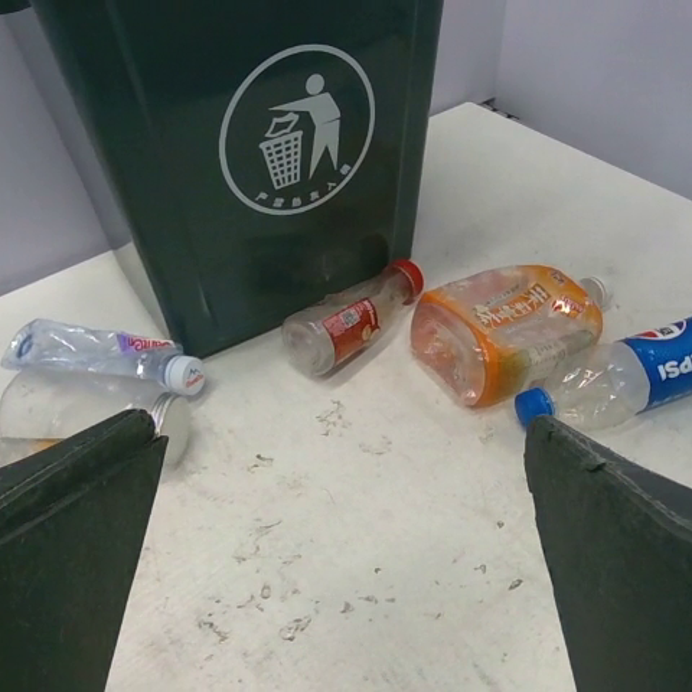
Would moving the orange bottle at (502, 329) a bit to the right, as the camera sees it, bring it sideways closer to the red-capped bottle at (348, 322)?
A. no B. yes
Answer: A. no
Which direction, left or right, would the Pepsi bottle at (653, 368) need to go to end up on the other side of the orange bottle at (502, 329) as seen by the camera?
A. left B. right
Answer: A. left
